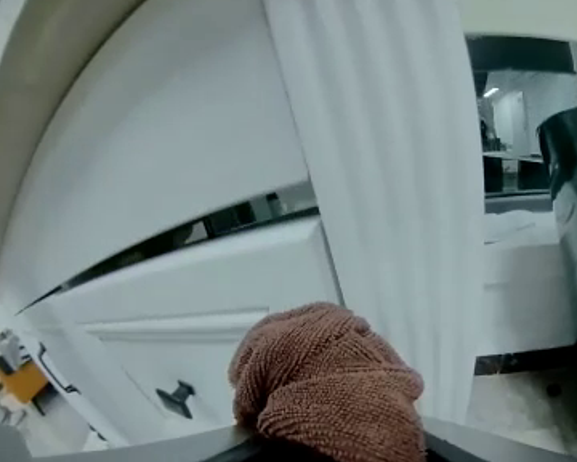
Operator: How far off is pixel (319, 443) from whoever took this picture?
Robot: Roughly 5.2 centimeters.
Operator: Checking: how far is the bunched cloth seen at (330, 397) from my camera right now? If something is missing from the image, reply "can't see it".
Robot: Roughly 5.9 centimeters.
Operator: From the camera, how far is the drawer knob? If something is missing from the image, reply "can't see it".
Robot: Roughly 15.2 centimeters.
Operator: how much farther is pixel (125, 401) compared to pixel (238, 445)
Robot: Roughly 18.3 centimeters.
